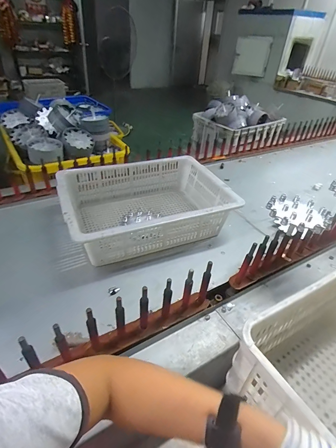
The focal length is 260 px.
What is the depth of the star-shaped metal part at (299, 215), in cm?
66.5
